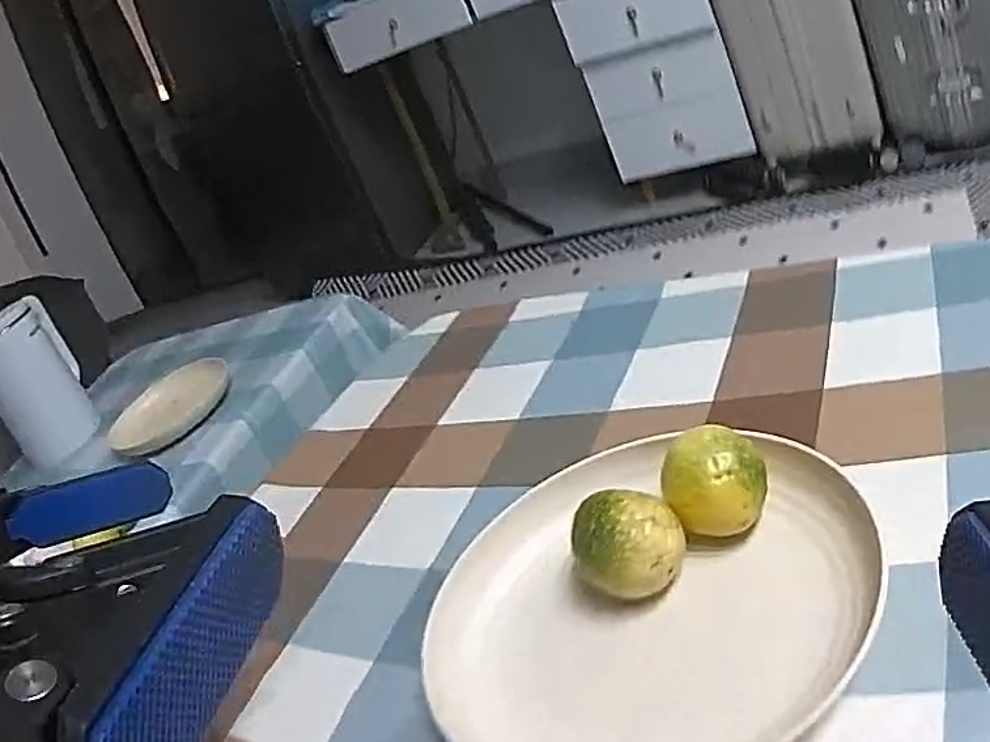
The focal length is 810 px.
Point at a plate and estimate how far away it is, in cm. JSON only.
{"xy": [178, 401], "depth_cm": 92.4}
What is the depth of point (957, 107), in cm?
159.2
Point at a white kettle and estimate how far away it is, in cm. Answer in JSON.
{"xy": [33, 377], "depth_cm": 93.6}
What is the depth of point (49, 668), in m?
0.064
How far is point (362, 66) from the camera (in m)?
1.923
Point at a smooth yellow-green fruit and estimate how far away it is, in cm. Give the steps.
Position in the image: (716, 478)
Opposite edges: (714, 425), (714, 537)
Size in pixels = 537 - 425 = 112 px
Real size ≈ 4.9 cm
Distance = focal length × real size / size in pixels = 810 × 4.9 / 112 = 35.4 cm
